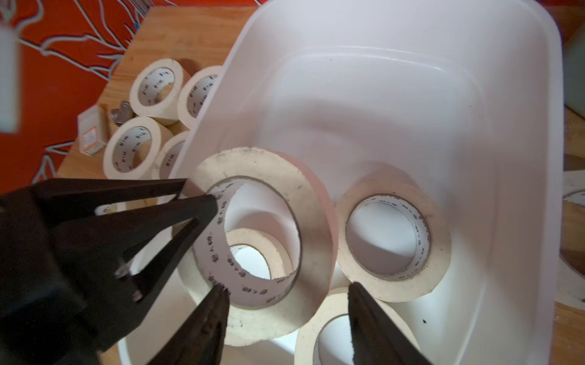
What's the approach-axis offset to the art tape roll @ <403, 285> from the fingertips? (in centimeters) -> 7.1 centimetres
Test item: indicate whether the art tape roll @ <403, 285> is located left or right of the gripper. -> Right
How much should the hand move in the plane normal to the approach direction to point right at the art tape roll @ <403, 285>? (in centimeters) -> Right: 11.1 centimetres, then down: 8.7 centimetres
